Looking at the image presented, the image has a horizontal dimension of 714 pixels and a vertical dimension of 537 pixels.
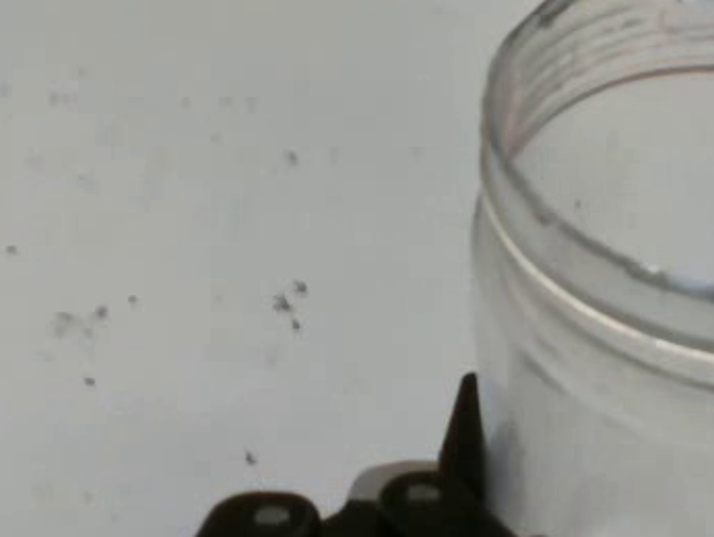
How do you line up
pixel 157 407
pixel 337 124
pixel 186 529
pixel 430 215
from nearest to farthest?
pixel 186 529 < pixel 157 407 < pixel 430 215 < pixel 337 124

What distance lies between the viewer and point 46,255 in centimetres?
47.3

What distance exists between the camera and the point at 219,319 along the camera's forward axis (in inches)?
17.45

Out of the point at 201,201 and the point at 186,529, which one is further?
the point at 201,201

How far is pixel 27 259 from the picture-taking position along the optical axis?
47.1 centimetres

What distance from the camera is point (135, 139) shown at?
53.2 cm

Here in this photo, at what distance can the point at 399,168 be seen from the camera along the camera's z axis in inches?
20.12

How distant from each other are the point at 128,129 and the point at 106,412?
16.6 cm

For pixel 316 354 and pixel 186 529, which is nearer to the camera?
pixel 186 529

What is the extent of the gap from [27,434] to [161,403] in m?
0.041

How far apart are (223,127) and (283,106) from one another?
3.0 cm

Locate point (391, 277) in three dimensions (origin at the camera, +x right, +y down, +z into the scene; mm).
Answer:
(12, 3, 457)

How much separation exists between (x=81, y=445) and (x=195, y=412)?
0.036 meters

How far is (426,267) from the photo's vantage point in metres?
0.462

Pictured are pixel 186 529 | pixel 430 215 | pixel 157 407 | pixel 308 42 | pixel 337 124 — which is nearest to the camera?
pixel 186 529

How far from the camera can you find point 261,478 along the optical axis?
0.386 metres

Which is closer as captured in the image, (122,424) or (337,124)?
(122,424)

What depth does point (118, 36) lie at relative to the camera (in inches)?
23.61

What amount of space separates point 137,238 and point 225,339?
69mm

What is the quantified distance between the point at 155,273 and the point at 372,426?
0.111 metres

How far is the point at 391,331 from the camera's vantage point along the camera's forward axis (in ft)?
1.427

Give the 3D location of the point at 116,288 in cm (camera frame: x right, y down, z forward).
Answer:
(-8.6, 0.7, 45.7)

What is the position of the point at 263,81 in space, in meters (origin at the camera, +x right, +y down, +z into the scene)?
(-0.042, -0.085, 0.565)
